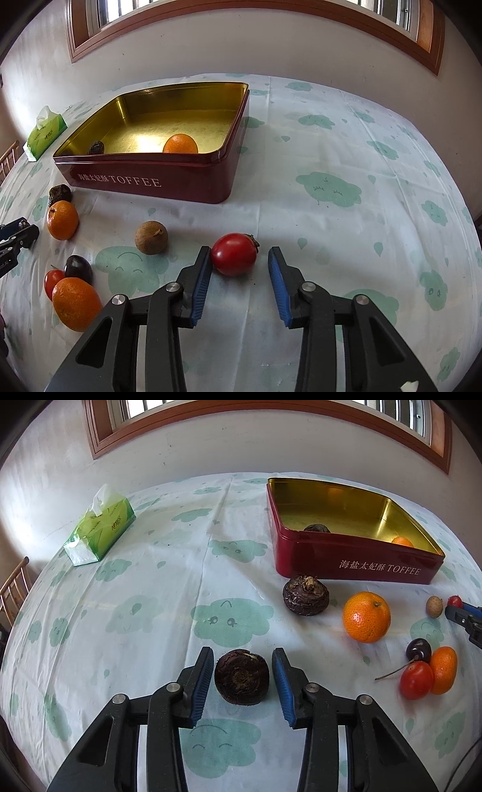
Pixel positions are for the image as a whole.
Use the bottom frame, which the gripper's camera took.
Would you say the red toffee tin at column 346, row 563 or the dark brown fruit at column 241, row 680 is farther from the camera? Answer in JSON.
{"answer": "red toffee tin"}
Jaw opening for the dark brown fruit at column 241, row 680 in meters? Answer in JSON.
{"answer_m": 0.033}
How far is the table at column 120, row 611 from where the picture was taken in meters? Answer in JSON.
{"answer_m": 0.166}
How far would I have to move to get from the dark brown fruit at column 241, row 680 to the red toffee tin at column 346, row 563 in a straight line in meters? Answer in JSON.
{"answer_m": 0.139}
